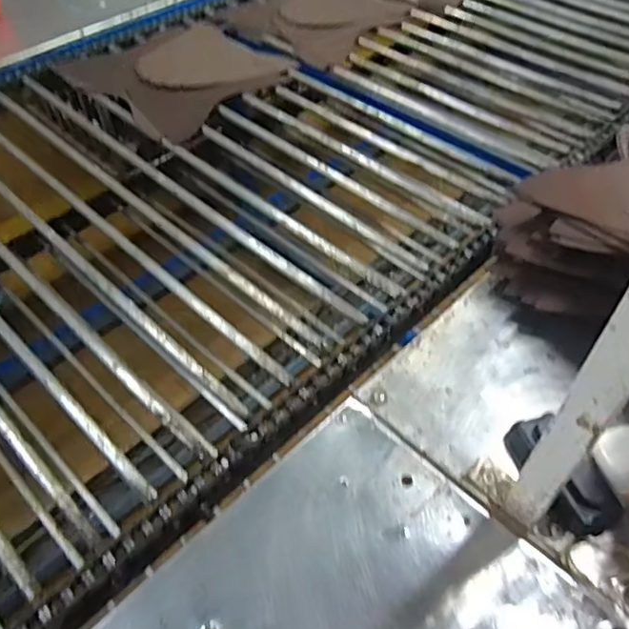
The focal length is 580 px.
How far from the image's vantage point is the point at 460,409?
55.5cm

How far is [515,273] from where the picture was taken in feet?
2.09

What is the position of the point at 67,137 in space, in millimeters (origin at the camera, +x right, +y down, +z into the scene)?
(-376, -269, 892)

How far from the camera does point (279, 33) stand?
1.14 m

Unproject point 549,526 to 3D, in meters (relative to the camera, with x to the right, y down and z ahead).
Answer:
(0.195, 0.176, 0.474)

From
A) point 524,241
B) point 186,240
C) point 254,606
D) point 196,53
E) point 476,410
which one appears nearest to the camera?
point 254,606

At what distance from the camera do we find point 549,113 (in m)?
0.92

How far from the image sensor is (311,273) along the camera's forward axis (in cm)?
69.3

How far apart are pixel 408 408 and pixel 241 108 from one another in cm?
60.8

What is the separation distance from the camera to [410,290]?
0.67 meters

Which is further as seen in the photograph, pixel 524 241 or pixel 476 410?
pixel 524 241

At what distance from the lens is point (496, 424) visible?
1.776 ft

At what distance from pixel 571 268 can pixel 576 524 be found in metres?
0.26

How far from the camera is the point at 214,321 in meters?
0.65

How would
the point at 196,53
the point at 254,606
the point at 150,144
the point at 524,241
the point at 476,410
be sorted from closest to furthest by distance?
the point at 254,606
the point at 476,410
the point at 524,241
the point at 150,144
the point at 196,53

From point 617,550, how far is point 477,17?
3.478 ft

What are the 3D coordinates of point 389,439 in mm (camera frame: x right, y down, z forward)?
(69, 115, 530)

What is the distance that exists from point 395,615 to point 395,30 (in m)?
1.06

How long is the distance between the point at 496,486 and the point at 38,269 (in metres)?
0.82

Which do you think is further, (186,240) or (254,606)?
(186,240)

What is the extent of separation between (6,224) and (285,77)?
51.5cm

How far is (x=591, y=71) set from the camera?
3.253ft

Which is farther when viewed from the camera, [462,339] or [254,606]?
[462,339]
